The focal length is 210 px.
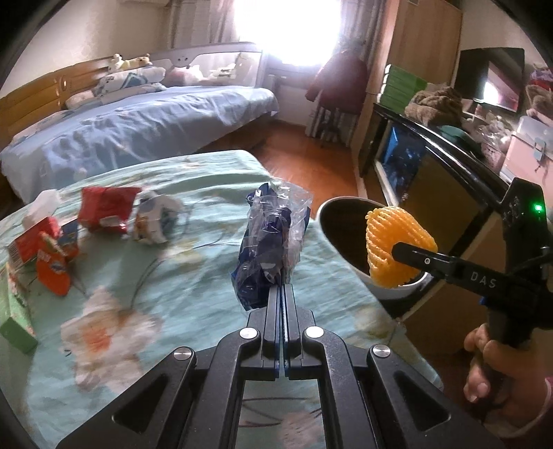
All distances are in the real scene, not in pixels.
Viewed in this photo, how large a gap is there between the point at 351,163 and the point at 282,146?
0.660 metres

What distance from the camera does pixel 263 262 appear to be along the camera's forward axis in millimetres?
122

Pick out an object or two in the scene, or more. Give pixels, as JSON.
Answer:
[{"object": "crumpled blue-and-clear plastic bag", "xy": [273, 249]}]

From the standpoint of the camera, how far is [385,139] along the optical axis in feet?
3.294

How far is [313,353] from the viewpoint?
7.1 centimetres

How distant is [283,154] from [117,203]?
5.364 ft

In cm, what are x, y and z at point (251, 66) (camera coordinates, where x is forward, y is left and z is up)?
(139.6, 24.9, 148.5)

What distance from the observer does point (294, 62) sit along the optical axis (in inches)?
72.53

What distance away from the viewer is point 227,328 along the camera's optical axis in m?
0.151

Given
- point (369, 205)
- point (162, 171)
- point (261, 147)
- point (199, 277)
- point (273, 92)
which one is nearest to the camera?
point (199, 277)

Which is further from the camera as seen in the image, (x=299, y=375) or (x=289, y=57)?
(x=289, y=57)

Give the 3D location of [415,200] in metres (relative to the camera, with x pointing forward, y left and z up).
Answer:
(0.539, -0.406, 0.109)

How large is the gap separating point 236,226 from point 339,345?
0.618 ft

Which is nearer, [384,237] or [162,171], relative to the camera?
[384,237]

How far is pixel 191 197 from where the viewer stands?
0.864 feet

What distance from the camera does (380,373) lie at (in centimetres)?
5.3

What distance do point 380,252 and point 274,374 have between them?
16.1cm

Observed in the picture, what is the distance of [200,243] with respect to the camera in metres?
0.209
